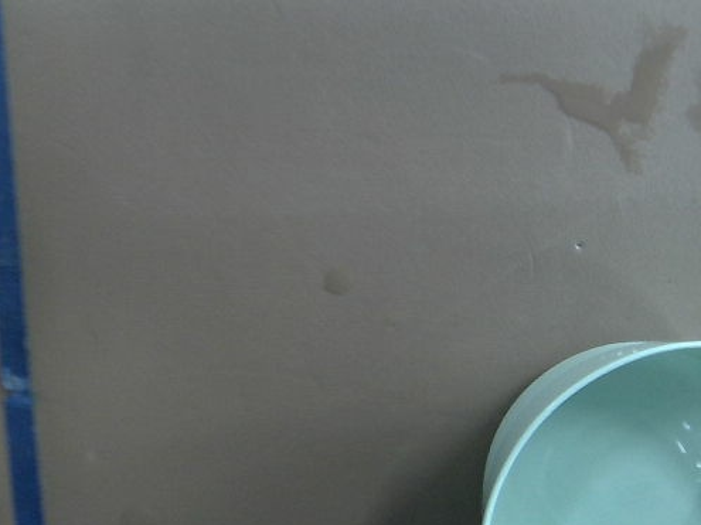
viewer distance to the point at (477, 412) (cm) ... 22
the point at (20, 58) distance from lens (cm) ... 21
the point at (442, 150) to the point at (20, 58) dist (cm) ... 14
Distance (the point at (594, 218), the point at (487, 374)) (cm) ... 6
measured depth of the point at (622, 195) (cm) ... 22
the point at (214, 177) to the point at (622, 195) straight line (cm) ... 13
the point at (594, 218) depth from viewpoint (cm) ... 22
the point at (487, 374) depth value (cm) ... 22
